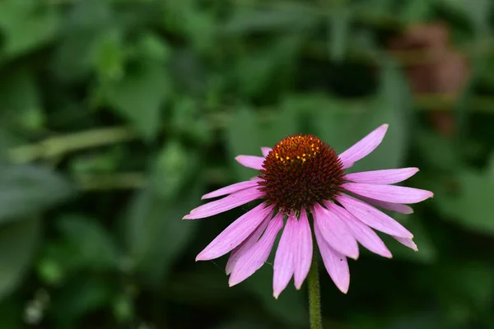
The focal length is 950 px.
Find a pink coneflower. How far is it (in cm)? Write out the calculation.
Position in the image: (302, 201)
Opposite edges: (196, 257), (428, 191)
Size in pixels = sqrt((428 - 196)^2 + (257 - 191)^2) = 241 px
Real size ≈ 9.6 cm
Depth = focal length * real size / size in pixels = 950 * 9.6 / 241 = 37.8 cm
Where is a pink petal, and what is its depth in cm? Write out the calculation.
Position in the image: (389, 192)
Opposite edges: (342, 187), (433, 196)
Size in pixels = sqrt((433 - 342)^2 + (196 - 187)^2) = 91 px
Real size ≈ 3.6 cm
Depth = focal length * real size / size in pixels = 950 * 3.6 / 91 = 37.6 cm
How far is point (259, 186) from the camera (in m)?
0.404
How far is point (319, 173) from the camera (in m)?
0.396
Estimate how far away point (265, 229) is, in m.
0.378
